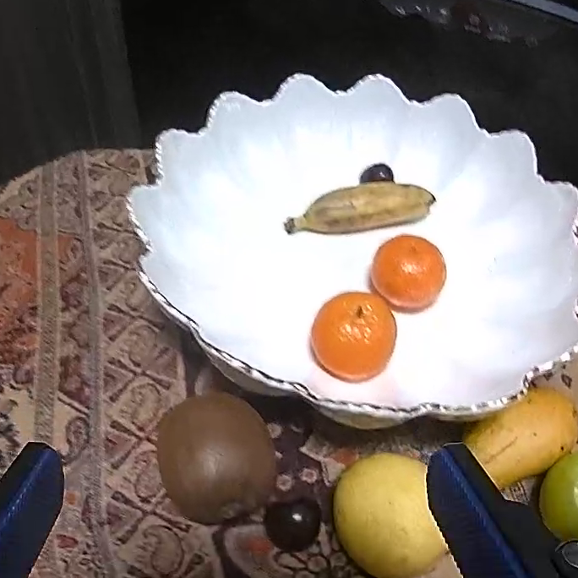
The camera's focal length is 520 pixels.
Q: To crop this photo so the yellow lemon is cut out but the mango stays in, which side should be trimmed: left or right?
A: Left
Q: In a horizontally flipped, selfie-style version of this photo, is the small dark fruit near 376,172 on the left or right?
A: Left
Q: Suppose the yellow lemon and the dark plum swapped spots. In the image, which side of the dark plum would the yellow lemon then be on: right or left?
A: Left
Q: Should I advise someone starting from the mango to search to the left in the image for the kiwi?
A: Yes
Q: Which way should the wrist shift in the image, left or right, to go from hovering above the small dark fruit near 376,172 to hovering above the kiwi?
A: Left
